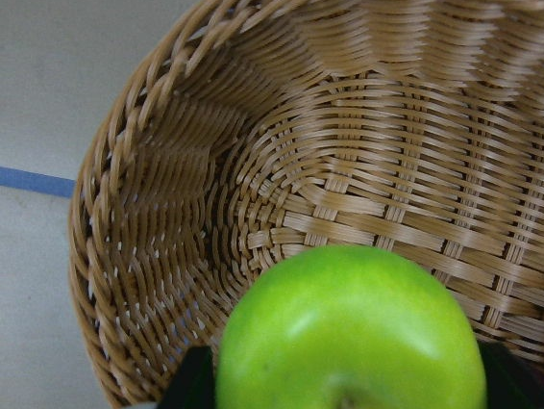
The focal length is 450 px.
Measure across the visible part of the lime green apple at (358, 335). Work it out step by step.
Real size ≈ 7.8 cm
Edges: (223, 335), (473, 335)
Apparent size = 473 − 223 = 250 px
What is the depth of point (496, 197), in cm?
22.2
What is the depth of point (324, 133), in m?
0.217
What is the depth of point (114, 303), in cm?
17.5
